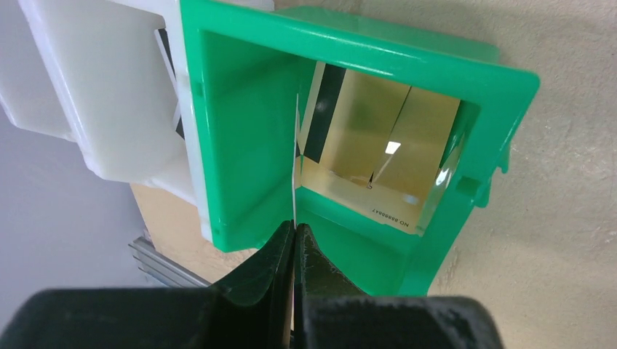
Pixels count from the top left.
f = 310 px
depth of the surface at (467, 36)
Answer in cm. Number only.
14.4
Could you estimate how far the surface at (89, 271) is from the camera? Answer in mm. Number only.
452
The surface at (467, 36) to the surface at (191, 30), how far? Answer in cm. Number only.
12.1
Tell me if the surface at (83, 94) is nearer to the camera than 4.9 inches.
No.
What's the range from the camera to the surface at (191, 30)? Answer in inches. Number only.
4.6
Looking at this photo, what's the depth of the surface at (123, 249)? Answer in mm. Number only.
494
